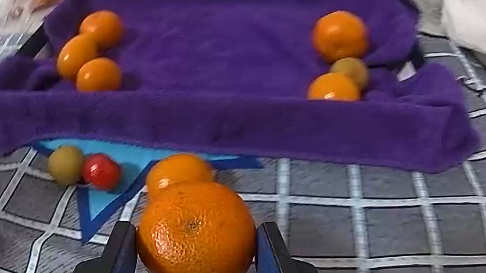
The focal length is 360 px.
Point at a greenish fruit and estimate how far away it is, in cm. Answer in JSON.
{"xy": [65, 165], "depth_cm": 20.6}
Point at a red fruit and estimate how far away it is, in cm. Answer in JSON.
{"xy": [102, 171], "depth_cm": 19.9}
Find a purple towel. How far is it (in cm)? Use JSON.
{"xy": [224, 117], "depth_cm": 20.4}
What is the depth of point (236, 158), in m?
0.216
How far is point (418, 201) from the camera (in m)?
0.175
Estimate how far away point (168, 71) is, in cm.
27.8
